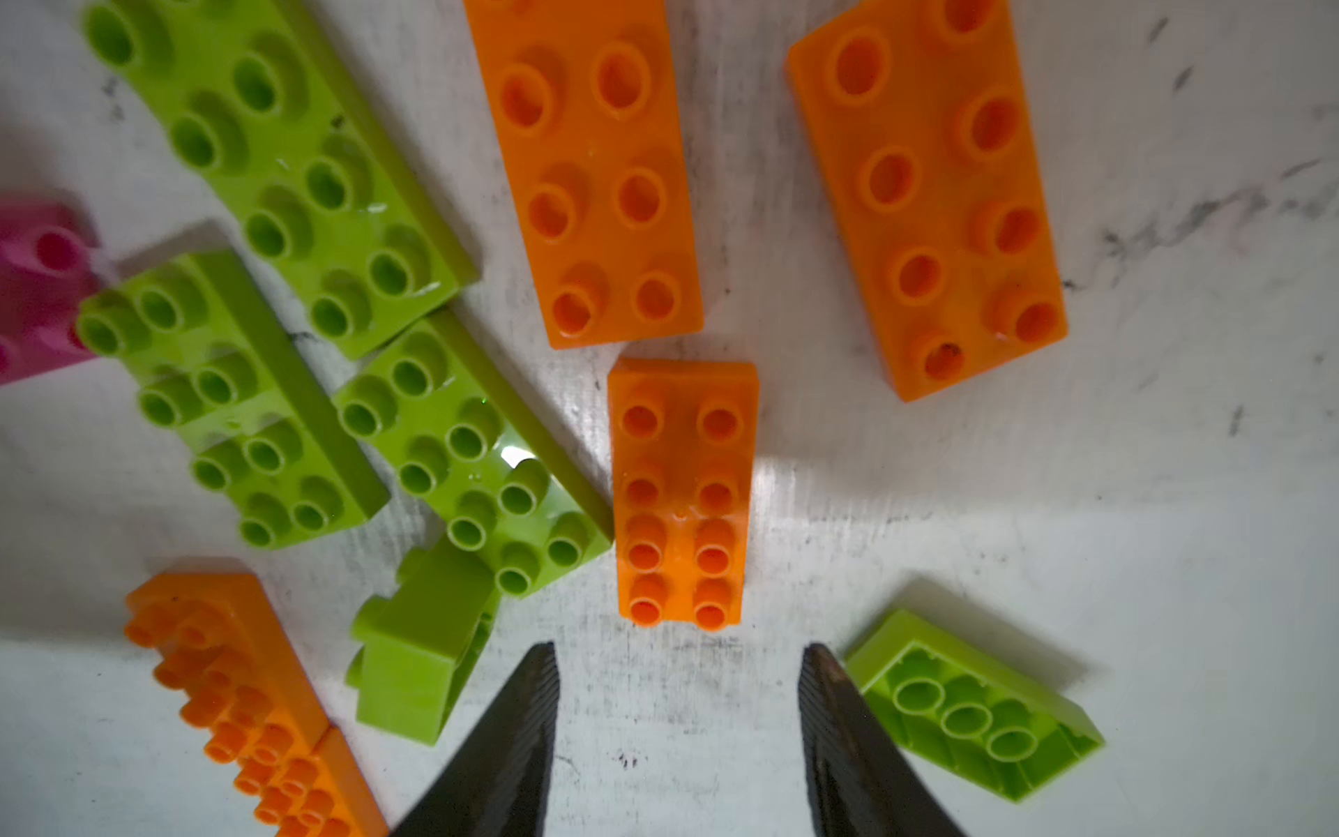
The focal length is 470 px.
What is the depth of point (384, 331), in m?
0.10
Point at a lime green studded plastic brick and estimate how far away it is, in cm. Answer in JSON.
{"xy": [231, 406], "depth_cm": 10.1}
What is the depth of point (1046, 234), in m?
0.08
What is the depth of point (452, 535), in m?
0.11
